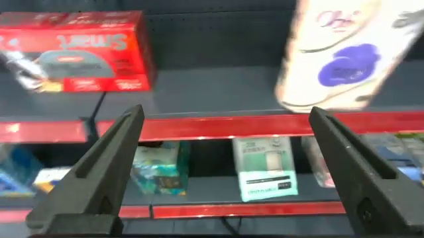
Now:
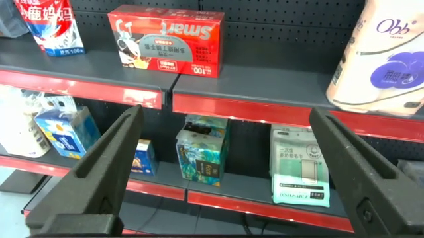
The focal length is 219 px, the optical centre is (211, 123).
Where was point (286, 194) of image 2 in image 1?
[254, 190]
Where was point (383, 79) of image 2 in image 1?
[332, 77]
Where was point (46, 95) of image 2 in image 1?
out of view
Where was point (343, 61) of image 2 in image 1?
[286, 60]
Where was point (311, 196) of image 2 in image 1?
[279, 187]
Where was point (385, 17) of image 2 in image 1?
[323, 9]
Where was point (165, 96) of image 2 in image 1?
[89, 126]
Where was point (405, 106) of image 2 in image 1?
[356, 100]
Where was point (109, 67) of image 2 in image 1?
[12, 96]
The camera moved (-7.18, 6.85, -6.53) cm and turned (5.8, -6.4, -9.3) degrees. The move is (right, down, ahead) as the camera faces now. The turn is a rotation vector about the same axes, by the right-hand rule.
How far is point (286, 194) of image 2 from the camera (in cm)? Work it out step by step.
Match in image 1: (254, 190)
Lens distortion: small
Corrected for the turn = (254, 190) rotated by (-5.8, 6.4, 9.3) degrees = (268, 226)
Parallax in y = 226 − 194 = 32 px
Pixels from centre = 226 − 123 = 103 px
Depth = (focal length × move down − pixels from centre × move ahead) / parallax = (219 × 6.85 − 103 × (-6.53)) / 32 = (1500.15 − (-672.59)) / 32 = 2172.74 / 32 = 67.9 cm
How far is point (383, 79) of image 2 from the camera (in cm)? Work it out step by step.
Match in image 1: (332, 77)
Lens distortion: small
Corrected for the turn = (332, 77) rotated by (-5.8, 6.4, 9.3) degrees = (369, 120)
Parallax in y = 120 − 79 = 41 px
Pixels from centre = 120 − 123 = -3 px
Depth = (focal length × move down − pixels from centre × move ahead) / parallax = (219 × 6.85 − (-3) × (-6.53)) / 41 = (1500.15 − 19.59) / 41 = 1480.56 / 41 = 36.1 cm
